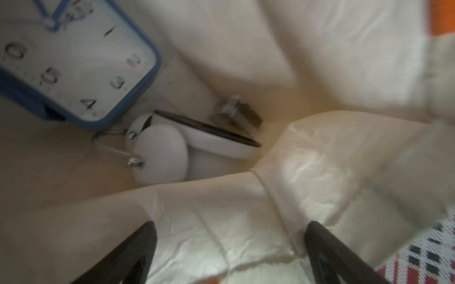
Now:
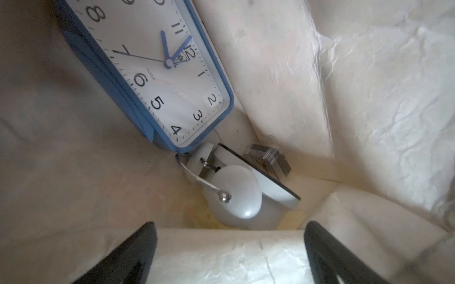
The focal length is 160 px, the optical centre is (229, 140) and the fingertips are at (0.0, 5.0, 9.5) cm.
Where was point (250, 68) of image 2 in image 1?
[178, 11]
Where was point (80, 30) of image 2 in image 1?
out of view
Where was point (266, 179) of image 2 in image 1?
[201, 133]
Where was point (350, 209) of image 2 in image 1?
[306, 136]
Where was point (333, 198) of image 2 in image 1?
[289, 129]
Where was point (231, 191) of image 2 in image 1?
[143, 154]
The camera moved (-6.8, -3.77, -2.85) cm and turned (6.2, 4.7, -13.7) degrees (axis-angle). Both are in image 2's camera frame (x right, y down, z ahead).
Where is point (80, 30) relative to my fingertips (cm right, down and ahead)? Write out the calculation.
Match in image 1: out of view, so can't triangulate
Depth: about 11.1 cm
Right of the camera: about -10.4 cm
Down from the camera: about -7.2 cm
Offset = (right, down, depth) - fingertips = (-10.4, -7.2, 11.1) - (0.0, 5.0, 9.5) = (-10.4, -12.2, 1.6) cm
Between the fingers? no
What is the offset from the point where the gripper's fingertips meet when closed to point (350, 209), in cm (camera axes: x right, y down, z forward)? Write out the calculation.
Match in image 1: (306, 136)
Lens distortion: small
Corrected for the turn = (306, 136) rotated by (-6.2, -4.7, 13.7) degrees = (288, 169)
Shift in x = 288 - 350 = -62 px
Pixels from centre = 288 - 229 = 59 px
Depth = (focal length * move right - pixels from centre * move ahead) / shift = (160 * (-6.8) - 59 * (-2.85)) / (-62) = (-1088 - (-168.15)) / (-62) = -919.85 / (-62) = 14.8 cm
Right of the camera: about 11.1 cm
Down from the camera: about 6.0 cm
Offset = (right, down, depth) - fingertips = (11.1, 6.0, 14.8) - (0.0, 5.0, 9.5) = (11.1, 1.0, 5.3) cm
Between the fingers? no
